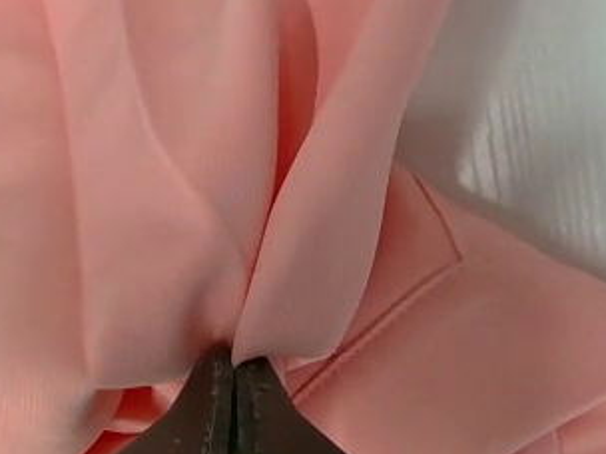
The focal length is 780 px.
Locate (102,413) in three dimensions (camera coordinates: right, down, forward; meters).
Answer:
(-0.048, 0.044, 0.177)

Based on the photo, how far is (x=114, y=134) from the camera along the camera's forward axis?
7.01 inches

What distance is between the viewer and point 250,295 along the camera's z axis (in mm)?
154

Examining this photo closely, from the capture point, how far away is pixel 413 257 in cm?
18.5

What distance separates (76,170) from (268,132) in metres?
0.051

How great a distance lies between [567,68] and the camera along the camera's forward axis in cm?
17.4

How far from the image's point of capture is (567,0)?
0.172 m

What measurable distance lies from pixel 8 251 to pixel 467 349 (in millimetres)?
112

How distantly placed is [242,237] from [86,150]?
50 mm

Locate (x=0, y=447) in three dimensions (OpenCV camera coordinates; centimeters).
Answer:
(-7.2, 5.2, 17.6)

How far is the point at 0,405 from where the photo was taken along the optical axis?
0.177 metres

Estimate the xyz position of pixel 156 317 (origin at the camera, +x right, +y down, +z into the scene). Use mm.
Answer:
(-32, 20, 163)

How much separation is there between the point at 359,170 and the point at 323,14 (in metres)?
0.036

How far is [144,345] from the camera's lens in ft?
0.538

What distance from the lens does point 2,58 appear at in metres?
0.203

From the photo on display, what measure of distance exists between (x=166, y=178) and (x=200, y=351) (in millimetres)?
38

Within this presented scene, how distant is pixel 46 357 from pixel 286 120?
78 millimetres

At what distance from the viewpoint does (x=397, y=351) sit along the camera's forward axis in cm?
17.8
